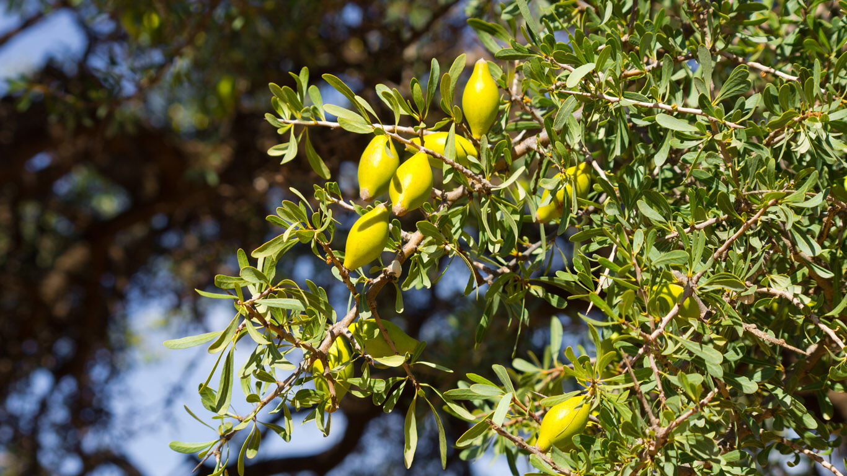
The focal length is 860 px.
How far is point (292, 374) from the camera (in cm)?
38.1
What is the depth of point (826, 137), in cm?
39.2
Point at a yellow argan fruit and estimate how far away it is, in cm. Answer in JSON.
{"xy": [480, 100], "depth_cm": 41.4}
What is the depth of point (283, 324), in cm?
38.4
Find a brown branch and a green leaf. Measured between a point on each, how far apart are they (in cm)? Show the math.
Brown branch: at (650, 104), depth ≈ 39.6 cm
Green leaf: at (410, 434), depth ≈ 40.8 cm
Gap across the image ≈ 19.1 cm
Depth gap = 40.8 - 39.6 = 1.2 cm
Distance = sqrt(gap across the image^2 + depth gap^2) = sqrt(19.1^2 + 1.2^2) = 19.1 cm
